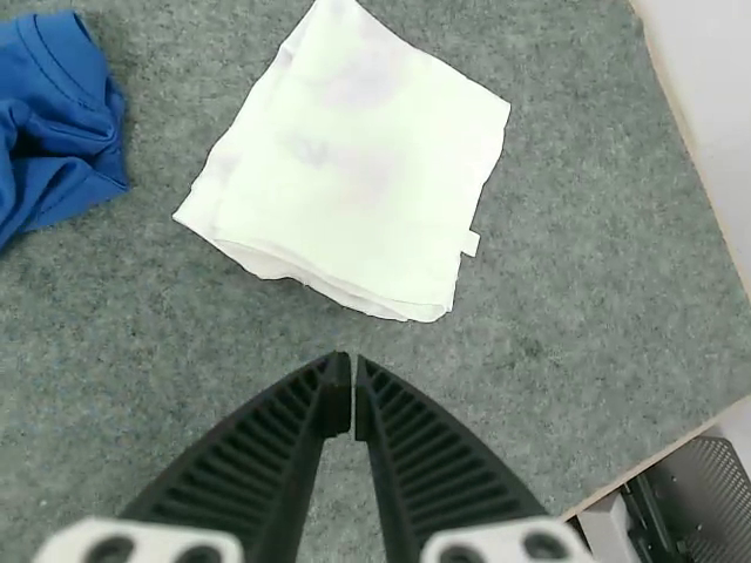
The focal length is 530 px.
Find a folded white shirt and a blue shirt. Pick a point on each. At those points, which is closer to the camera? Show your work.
Folded white shirt: at (352, 164), depth ≈ 30.1 cm
Blue shirt: at (53, 106), depth ≈ 24.8 cm
Comparison: 24.8 < 30.1
Closer: blue shirt
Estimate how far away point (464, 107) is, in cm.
33.1
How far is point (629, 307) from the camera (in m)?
0.373
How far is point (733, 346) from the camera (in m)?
0.397
